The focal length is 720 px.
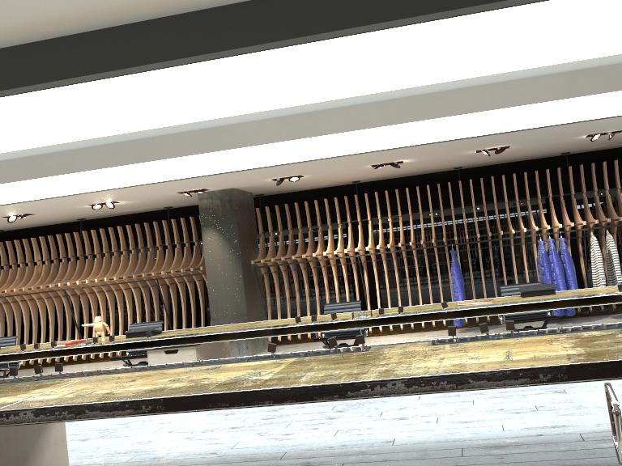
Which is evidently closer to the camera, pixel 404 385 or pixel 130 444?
pixel 404 385

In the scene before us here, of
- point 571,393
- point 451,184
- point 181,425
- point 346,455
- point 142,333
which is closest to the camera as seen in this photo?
point 346,455

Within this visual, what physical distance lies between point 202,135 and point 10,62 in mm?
2875

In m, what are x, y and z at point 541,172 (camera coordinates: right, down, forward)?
(5.45, -1.43, 16.90)

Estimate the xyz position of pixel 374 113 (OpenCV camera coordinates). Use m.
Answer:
(0.58, -1.08, 6.49)

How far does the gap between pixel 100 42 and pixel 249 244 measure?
8.58 m

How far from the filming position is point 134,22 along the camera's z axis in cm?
387

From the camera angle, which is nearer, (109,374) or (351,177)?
(109,374)

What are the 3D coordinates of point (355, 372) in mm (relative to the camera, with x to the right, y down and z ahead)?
(247, 781, 4019)

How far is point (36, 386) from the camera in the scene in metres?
5.07

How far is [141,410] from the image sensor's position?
391 cm

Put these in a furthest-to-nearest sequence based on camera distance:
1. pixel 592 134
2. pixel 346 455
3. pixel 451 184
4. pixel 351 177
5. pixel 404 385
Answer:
pixel 451 184, pixel 351 177, pixel 592 134, pixel 346 455, pixel 404 385

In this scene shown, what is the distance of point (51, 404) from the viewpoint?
413 cm

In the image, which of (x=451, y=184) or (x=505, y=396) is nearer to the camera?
(x=505, y=396)

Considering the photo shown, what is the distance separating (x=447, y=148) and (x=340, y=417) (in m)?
4.96

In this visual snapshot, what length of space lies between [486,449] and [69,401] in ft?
8.87

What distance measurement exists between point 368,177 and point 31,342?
14007mm

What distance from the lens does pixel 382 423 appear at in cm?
593

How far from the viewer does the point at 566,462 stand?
14.3ft

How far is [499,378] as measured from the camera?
3.52m

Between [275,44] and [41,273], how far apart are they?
11.8 meters

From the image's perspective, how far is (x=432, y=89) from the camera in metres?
6.25

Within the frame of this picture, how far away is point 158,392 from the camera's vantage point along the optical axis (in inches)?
162
